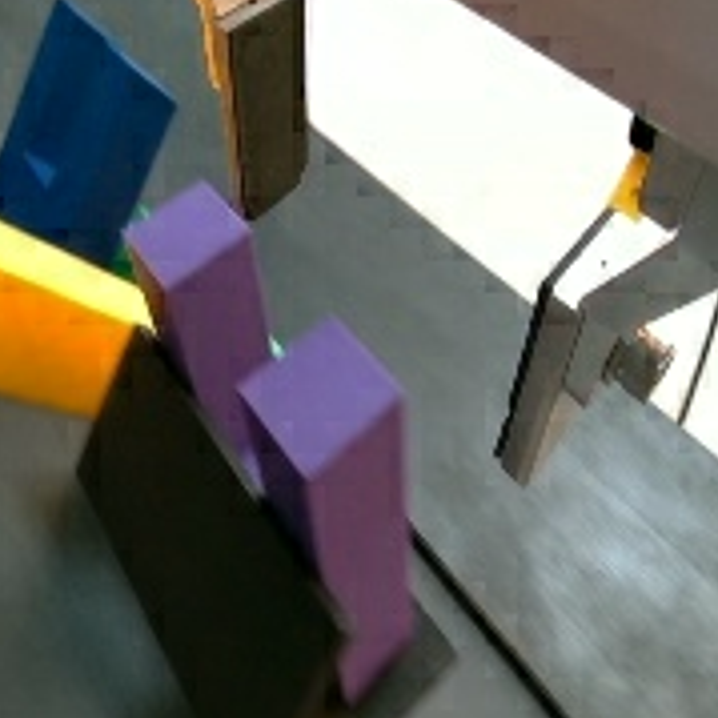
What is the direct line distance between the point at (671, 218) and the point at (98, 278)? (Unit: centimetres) approx 23.4 centimetres
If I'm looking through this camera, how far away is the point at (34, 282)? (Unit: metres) The depth is 0.225 metres.
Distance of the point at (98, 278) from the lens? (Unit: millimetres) Roughly 268 millimetres.
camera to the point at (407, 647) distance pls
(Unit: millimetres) Roughly 221 millimetres from the viewpoint.
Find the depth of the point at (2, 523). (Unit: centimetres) Close to 18.2 centimetres.
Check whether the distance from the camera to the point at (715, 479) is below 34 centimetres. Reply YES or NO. NO
